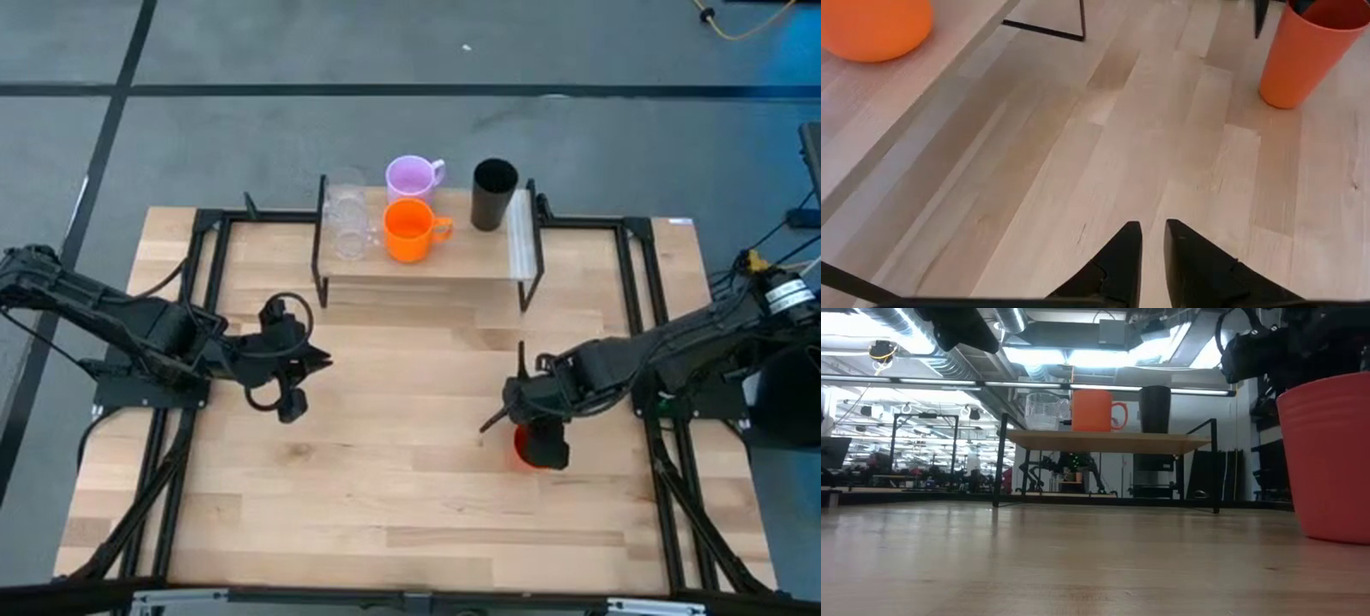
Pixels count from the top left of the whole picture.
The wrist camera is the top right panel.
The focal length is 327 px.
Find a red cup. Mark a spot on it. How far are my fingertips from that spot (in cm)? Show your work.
Where the fingertips would meet: pixel (1149, 239), depth ≈ 11.0 cm
Red cup: pixel (1312, 49), depth ≈ 33.5 cm
Ahead = object depth - fingertip depth = 33.5 - 11.0 = 22.5 cm
Right of the fingertips ≈ 19.1 cm
Down from the fingertips ≈ -15.8 cm
Straight-line distance = √(ahead² + right² + down²) = √(22.5² + 19.1² + (-15.8)²) = 33.5 cm
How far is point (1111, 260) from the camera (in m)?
0.076
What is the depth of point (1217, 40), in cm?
49.4
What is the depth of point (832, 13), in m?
0.198
